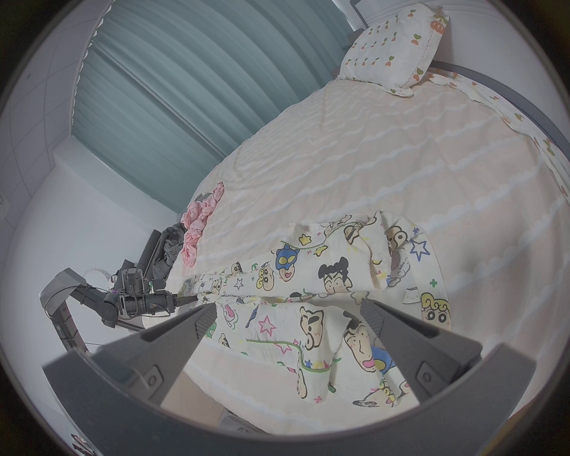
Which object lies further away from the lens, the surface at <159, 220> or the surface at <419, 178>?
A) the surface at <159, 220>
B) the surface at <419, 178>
A) the surface at <159, 220>
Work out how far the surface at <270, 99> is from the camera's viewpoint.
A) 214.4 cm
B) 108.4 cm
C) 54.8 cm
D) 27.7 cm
B) 108.4 cm
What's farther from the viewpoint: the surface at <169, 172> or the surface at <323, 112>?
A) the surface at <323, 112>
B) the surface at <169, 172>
B) the surface at <169, 172>
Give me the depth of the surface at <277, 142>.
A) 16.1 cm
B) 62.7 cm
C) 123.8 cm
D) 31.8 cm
B) 62.7 cm
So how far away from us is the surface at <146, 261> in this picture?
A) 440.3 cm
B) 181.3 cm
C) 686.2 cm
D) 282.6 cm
B) 181.3 cm
